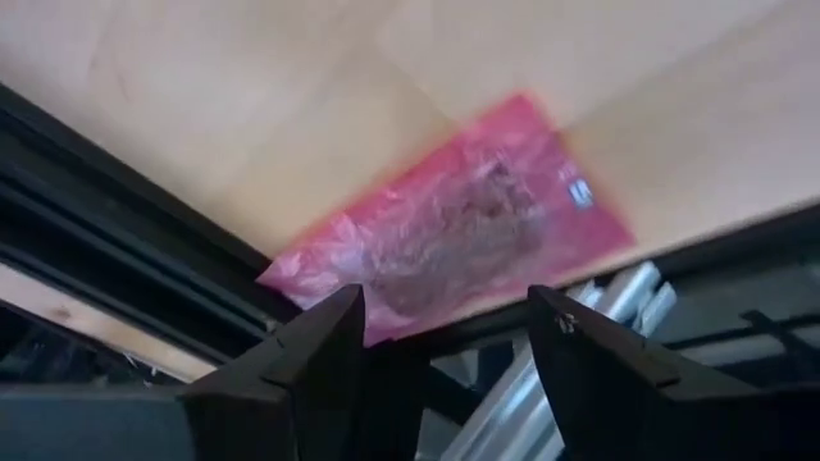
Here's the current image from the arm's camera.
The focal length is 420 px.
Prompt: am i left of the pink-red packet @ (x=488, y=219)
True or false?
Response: True.

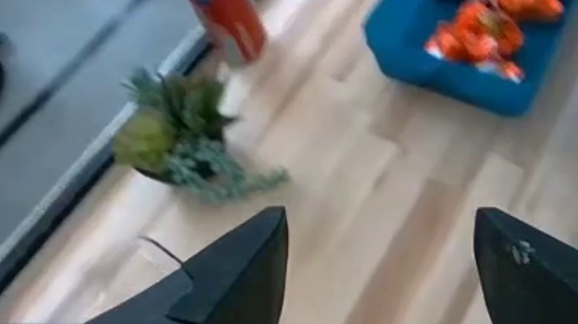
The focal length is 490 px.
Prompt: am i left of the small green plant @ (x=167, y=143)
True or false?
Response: False.

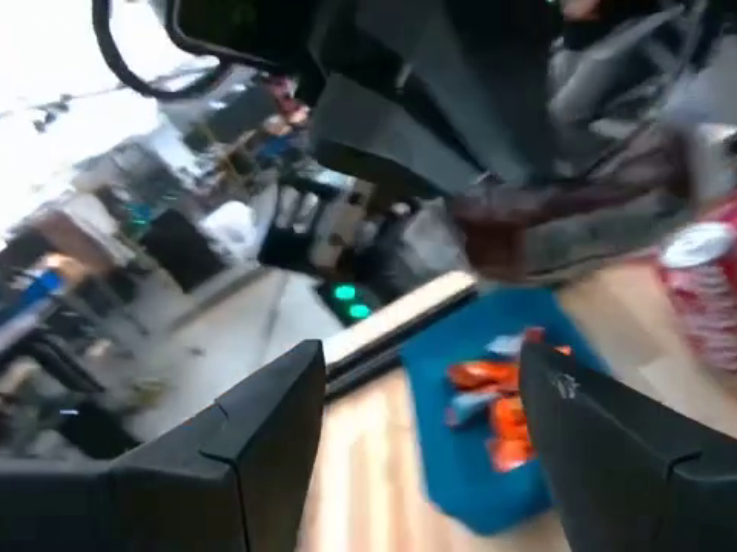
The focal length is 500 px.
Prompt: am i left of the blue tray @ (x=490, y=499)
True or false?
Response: True.

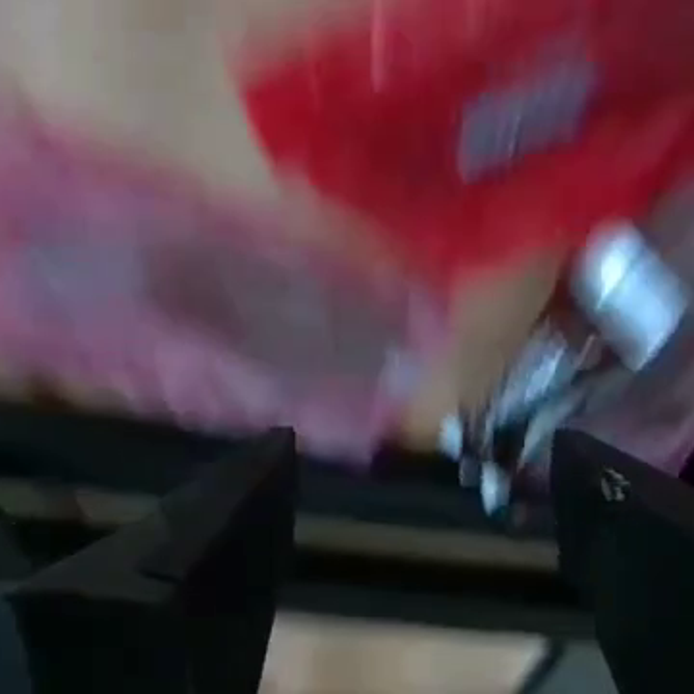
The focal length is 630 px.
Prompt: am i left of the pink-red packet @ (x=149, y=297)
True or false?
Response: False.

